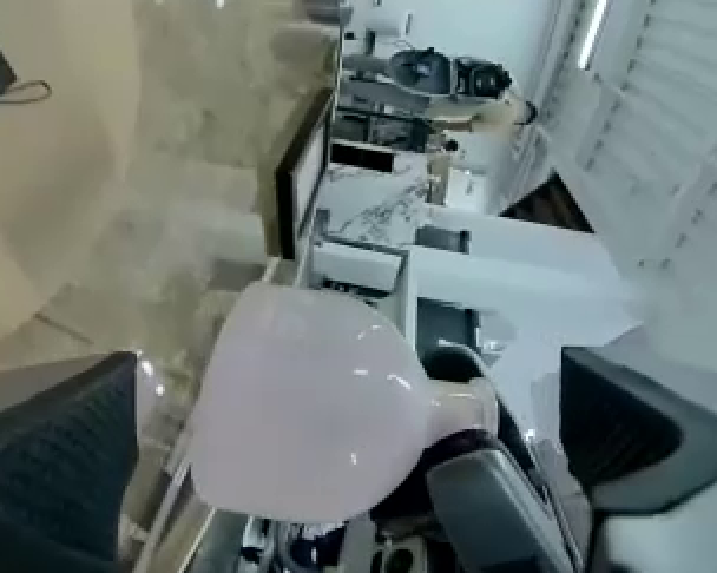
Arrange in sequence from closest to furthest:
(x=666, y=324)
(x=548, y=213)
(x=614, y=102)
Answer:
(x=666, y=324)
(x=614, y=102)
(x=548, y=213)

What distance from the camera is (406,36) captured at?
4211 mm

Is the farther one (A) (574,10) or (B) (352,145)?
(A) (574,10)

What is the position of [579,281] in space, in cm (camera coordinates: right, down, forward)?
(150.8, 3.0, 227.2)

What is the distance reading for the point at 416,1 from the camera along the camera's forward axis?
3841 mm

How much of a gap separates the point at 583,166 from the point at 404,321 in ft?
12.082

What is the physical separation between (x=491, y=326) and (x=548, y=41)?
4060 millimetres

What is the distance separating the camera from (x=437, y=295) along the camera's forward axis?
2.346 meters

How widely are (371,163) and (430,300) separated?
98.2 centimetres

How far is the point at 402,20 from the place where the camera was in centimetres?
399.0

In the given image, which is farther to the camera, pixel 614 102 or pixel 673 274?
pixel 614 102

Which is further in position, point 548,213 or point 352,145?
point 548,213

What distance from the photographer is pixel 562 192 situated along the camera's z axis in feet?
12.685

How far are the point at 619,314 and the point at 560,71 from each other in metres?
3.756

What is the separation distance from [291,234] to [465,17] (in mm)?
5344

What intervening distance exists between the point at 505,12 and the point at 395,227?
13.576ft

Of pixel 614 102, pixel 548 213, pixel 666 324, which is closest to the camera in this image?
pixel 666 324

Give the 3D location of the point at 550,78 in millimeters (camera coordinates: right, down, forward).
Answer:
(2789, -2800, 4092)

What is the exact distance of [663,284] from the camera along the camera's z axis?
240.3 centimetres

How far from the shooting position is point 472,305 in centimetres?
237.4

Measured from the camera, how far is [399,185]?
1963mm

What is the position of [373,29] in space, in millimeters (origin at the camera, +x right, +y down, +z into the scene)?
(223, -3582, 4140)

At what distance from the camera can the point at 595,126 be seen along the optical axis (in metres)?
3.358
